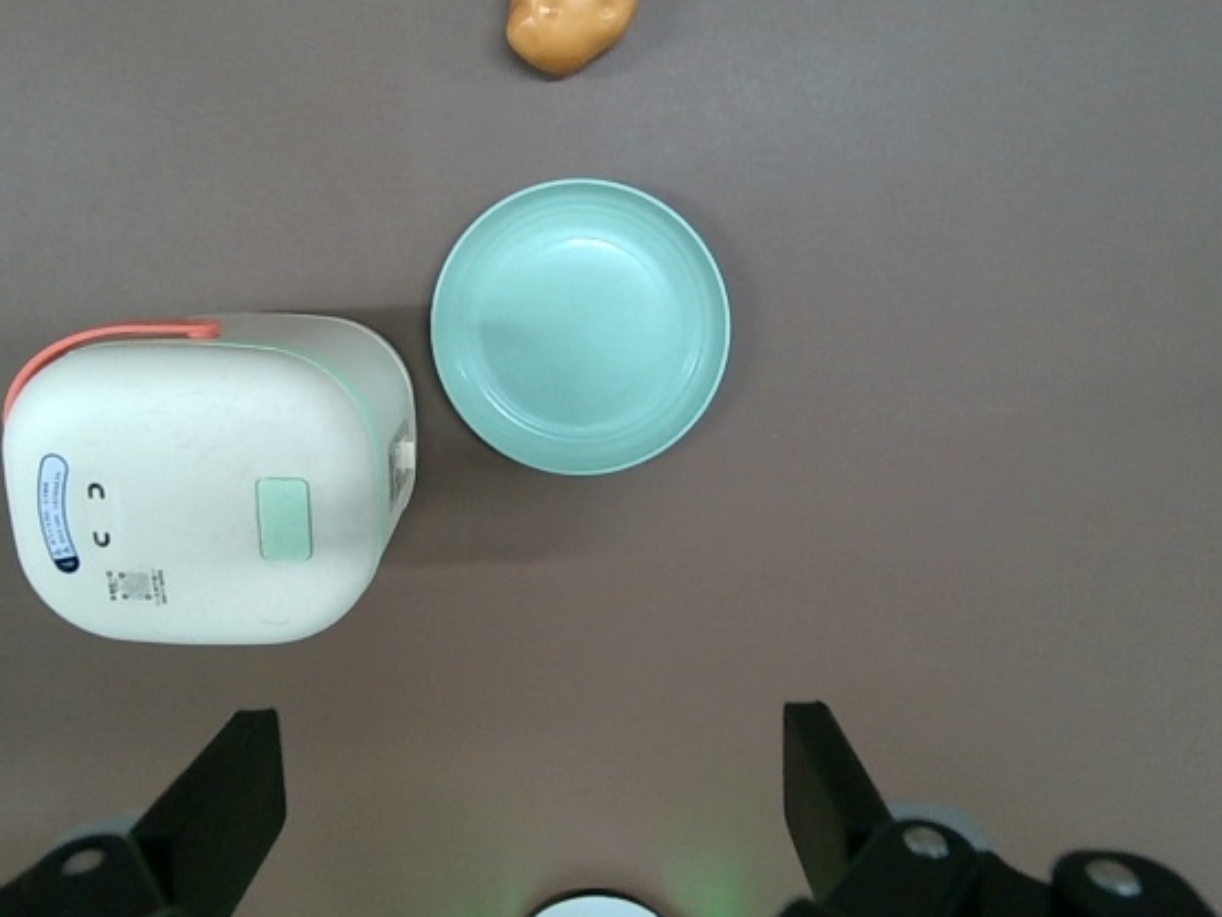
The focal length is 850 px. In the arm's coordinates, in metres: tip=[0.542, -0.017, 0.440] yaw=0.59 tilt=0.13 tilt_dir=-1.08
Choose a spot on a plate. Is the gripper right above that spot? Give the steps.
Plate: at (581, 315)
Spot straight below the gripper: (590, 319)
Gap right in the image ≈ -0.006 m
Gap up in the image ≈ 0.003 m
Image right, in the arm's axes = (cos(yaw), sin(yaw)) = (cos(0.59), sin(0.59)) = (0.831, 0.556)
Image up, in the arm's axes = (-sin(yaw), cos(yaw)) = (-0.556, 0.831)
Move = gap right × image right + gap up × image up = -0.006 × (0.831, 0.556) + 0.003 × (-0.556, 0.831) = (-0.007, -0.001) m
Target = tip + move = (0.542, -0.017) + (-0.007, -0.001) = (0.535, -0.018) m
Distance to move = √((-0.007)² + (-0.001)²) = 0.007 m
Lined up (within 0.02 m)? 0.007 < 0.02, so yes
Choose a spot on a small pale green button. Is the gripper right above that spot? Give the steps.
Small pale green button: at (284, 500)
Spot straight below the gripper: (590, 319)
Gap right in the image ≈ -0.151 m
Gap up in the image ≈ -0.060 m
Image right, in the arm's axes = (cos(yaw), sin(yaw)) = (cos(0.59), sin(0.59)) = (0.831, 0.556)
Image up, in the arm's axes = (-sin(yaw), cos(yaw)) = (-0.556, 0.831)
Move = gap right × image right + gap up × image up = -0.151 × (0.831, 0.556) + (-0.060) × (-0.556, 0.831) = (-0.092, -0.134) m
Target = tip + move = (0.542, -0.017) + (-0.092, -0.134) = (0.450, -0.151) m
Distance to move = √((-0.092)² + (-0.134)²) = 0.163 m
Lined up (within 0.02 m)? 0.163 ≥ 0.02, so no
